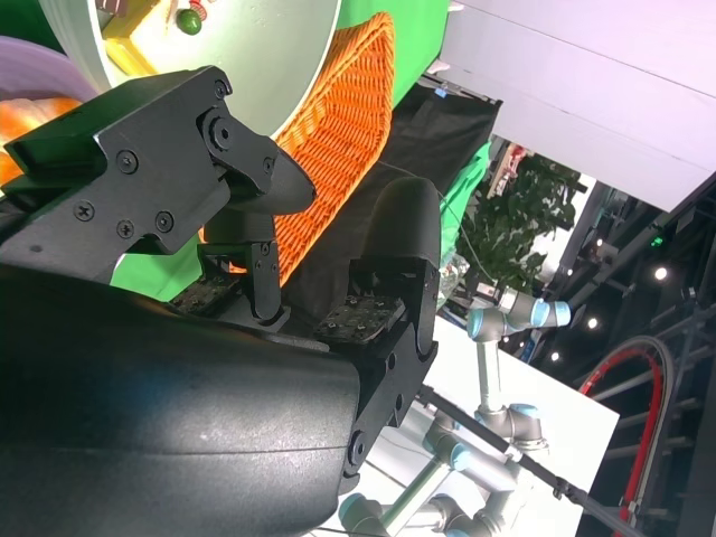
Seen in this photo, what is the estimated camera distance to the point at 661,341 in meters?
4.140

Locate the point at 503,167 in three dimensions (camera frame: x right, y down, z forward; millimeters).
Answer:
(1025, -731, 3159)

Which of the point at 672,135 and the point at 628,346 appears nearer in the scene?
the point at 672,135

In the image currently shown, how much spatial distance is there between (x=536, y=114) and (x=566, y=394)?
162.7cm

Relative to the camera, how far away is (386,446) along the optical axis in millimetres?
1758

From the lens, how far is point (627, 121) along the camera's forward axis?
7.628 feet

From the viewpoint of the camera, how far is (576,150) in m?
2.598

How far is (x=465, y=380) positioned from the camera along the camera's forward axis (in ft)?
6.230

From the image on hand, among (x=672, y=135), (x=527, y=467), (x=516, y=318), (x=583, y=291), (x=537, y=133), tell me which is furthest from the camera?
(x=583, y=291)

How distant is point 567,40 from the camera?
2194 millimetres

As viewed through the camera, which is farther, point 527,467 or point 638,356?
point 638,356

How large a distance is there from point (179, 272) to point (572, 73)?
2488 millimetres

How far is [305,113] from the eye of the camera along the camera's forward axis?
0.511 metres

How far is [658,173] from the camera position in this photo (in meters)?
2.444

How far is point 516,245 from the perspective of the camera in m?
4.348

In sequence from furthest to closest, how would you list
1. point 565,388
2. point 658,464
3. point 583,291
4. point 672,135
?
point 583,291, point 658,464, point 672,135, point 565,388

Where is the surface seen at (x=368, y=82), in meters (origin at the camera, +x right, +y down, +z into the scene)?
(0.006, -0.212, 0.494)

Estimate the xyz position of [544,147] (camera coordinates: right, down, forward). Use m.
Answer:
(1.125, -0.749, 2.688)

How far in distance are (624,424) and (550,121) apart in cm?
301.9

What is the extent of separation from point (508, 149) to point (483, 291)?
2133mm

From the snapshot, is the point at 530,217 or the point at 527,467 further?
the point at 530,217

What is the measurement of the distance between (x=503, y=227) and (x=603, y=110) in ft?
6.837

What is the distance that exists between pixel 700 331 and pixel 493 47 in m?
3.258
